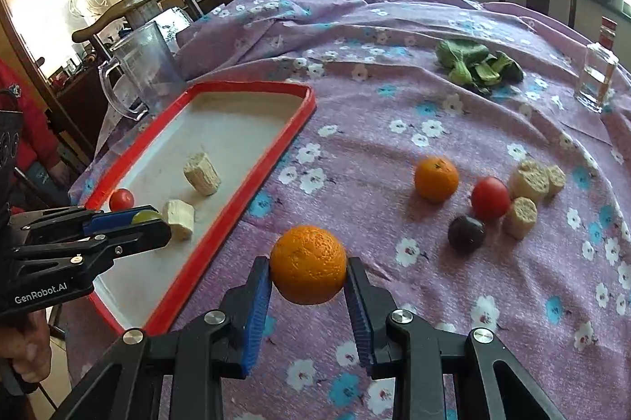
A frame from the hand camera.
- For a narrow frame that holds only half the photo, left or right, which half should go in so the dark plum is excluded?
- Left.
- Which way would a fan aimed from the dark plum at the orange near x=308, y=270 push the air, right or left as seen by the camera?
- Left.
